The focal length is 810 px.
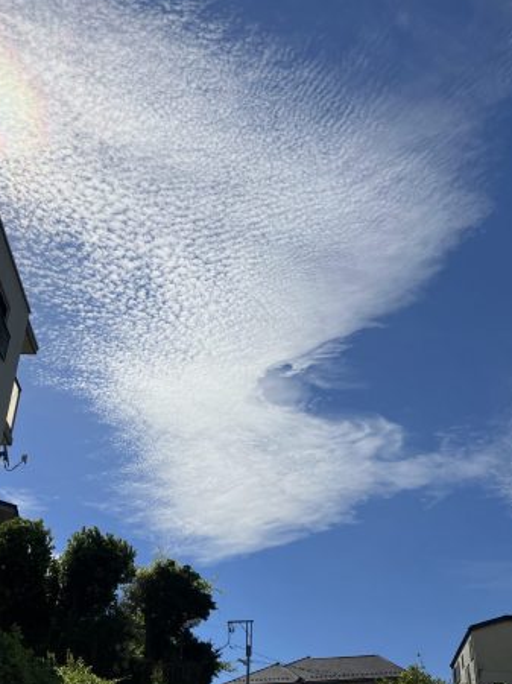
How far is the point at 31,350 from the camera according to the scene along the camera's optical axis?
18.4 metres

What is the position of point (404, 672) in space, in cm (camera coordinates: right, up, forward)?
(335, -744, 1845)

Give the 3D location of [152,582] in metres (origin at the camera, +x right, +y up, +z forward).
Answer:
(-3.22, -7.49, 25.24)

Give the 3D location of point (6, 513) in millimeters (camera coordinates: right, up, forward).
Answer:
(-8549, -5857, 27659)

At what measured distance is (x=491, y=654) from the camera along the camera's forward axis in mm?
40405

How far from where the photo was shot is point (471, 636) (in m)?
42.1

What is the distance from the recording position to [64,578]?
24119 mm

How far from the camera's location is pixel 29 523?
24001 millimetres

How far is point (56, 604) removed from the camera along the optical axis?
23.9 meters

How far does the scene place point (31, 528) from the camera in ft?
78.2

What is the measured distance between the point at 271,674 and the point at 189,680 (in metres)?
28.7

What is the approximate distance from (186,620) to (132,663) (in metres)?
2.75

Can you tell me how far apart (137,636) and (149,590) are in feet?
6.10

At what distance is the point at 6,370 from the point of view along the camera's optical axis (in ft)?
51.9

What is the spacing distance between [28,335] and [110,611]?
10.0 meters

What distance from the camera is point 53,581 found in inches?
948

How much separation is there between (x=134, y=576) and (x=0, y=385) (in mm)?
11725
